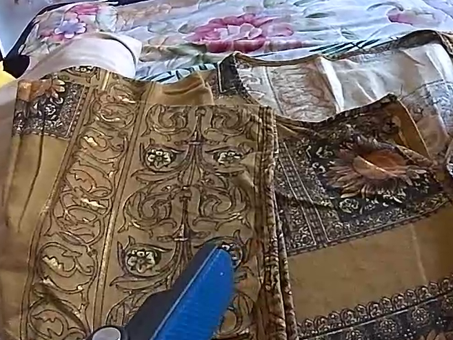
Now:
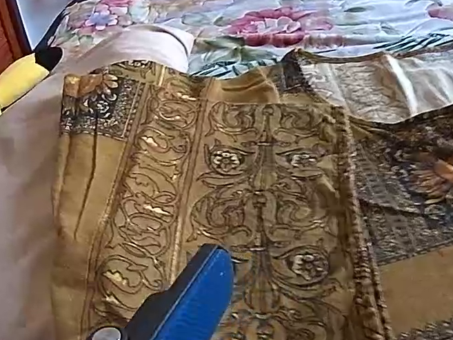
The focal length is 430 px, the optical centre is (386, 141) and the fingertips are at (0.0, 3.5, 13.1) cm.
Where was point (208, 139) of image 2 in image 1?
[144, 139]
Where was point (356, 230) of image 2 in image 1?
[271, 222]
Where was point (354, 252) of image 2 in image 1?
[266, 242]
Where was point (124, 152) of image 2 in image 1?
[66, 151]
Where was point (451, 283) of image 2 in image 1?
[359, 274]
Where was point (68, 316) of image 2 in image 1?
[11, 299]
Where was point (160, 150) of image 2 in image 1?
[100, 148]
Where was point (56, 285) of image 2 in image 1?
[2, 271]
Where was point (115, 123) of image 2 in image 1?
[60, 124]
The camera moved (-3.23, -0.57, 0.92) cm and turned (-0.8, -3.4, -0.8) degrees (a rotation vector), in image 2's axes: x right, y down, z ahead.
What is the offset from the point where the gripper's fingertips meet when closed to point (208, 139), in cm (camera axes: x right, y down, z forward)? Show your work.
Same point in image 1: (144, 139)
Lens distortion: too large to triangulate
Depth ≈ 23.8 cm
Right of the camera ≈ -10.5 cm
Down from the camera ≈ -0.1 cm
From the fingertips = (right, down, depth) − fingertips = (-10.5, -0.1, 23.8) − (0.0, 3.5, 13.1) = (-10.5, -3.6, 10.7) cm
Would closing now pinch that exact spot? no
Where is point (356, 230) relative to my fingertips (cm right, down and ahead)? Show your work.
Same point in image 1: (271, 222)
Lens distortion: too large to triangulate
Depth ≈ 20.5 cm
Right of the camera = (x − centre x) × depth ÷ focal length = (356 − 386) × 20.5 ÷ 430 = -1.4 cm
Down from the camera = (y − centre y) × depth ÷ focal length = (230 − 141) × 20.5 ÷ 430 = 4.2 cm
From the fingertips = (right, down, depth) − fingertips = (-1.4, 4.2, 20.5) − (0.0, 3.5, 13.1) = (-1.4, 0.7, 7.4) cm
Would closing now pinch that exact spot? no
